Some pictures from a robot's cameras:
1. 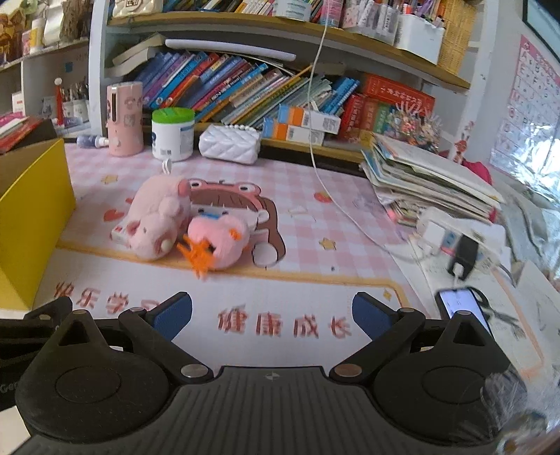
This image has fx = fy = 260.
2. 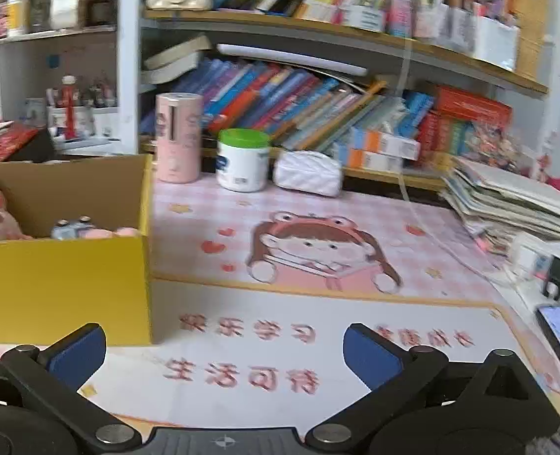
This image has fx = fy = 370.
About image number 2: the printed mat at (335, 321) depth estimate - 39.7 cm
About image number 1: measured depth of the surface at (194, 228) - 27.8 cm
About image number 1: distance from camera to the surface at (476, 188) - 39.3 cm
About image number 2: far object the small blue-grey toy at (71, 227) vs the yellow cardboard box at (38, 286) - The small blue-grey toy
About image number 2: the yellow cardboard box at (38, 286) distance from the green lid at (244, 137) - 46.9 cm
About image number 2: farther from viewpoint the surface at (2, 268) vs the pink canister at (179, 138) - The pink canister at (179, 138)
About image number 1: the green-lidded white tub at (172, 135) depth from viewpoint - 47.2 cm
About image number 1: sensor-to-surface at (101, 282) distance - 25.0 cm
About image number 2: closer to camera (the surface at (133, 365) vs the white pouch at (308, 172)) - The surface at (133, 365)
